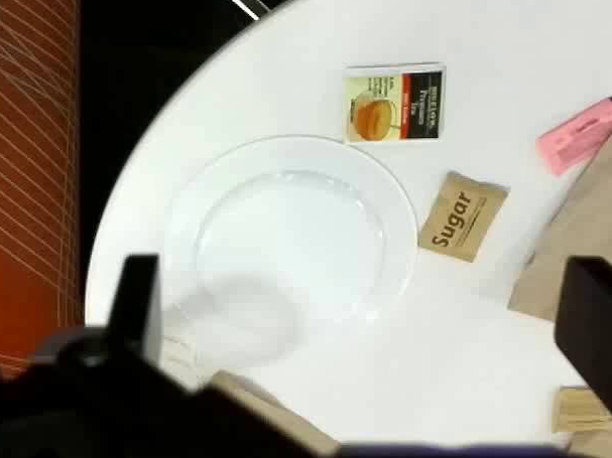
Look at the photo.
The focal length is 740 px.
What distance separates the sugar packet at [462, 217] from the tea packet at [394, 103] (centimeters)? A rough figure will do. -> 11
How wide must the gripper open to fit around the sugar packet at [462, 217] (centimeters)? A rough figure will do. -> 5
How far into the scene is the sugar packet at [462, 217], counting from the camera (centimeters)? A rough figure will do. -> 54
